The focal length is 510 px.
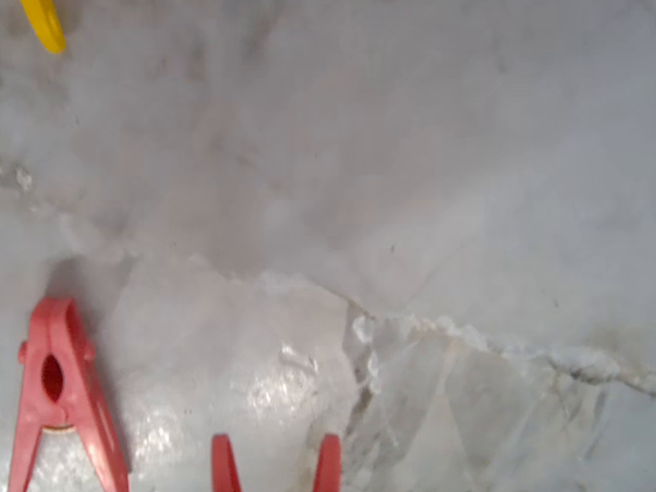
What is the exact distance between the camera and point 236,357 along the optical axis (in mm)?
140

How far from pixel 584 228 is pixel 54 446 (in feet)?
0.532

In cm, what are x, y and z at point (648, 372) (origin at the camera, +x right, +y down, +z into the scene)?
(10.7, 4.0, 18.3)

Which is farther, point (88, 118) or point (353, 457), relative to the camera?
point (353, 457)

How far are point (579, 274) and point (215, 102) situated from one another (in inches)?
4.67

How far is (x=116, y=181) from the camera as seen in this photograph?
0.390ft

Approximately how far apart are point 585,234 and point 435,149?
0.184 feet

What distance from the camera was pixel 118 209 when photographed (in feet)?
0.396

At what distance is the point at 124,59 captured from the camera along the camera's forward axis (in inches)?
4.44

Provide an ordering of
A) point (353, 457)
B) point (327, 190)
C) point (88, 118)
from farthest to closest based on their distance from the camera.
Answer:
1. point (353, 457)
2. point (327, 190)
3. point (88, 118)

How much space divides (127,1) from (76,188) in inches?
1.62

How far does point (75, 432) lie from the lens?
132 mm

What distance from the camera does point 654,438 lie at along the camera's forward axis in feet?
0.634

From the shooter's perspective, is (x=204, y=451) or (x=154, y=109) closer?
(x=154, y=109)

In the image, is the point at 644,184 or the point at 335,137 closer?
the point at 335,137

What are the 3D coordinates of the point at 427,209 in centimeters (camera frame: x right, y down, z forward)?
(2.6, -0.9, 14.4)

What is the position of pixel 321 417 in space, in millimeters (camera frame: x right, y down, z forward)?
(-3, 48, 152)

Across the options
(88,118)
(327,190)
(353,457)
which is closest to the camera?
(88,118)

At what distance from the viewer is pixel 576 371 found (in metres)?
0.175

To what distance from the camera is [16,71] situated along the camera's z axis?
0.352 ft

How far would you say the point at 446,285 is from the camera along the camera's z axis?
0.152 m

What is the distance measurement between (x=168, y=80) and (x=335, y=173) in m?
0.046

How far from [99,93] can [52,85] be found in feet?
0.033
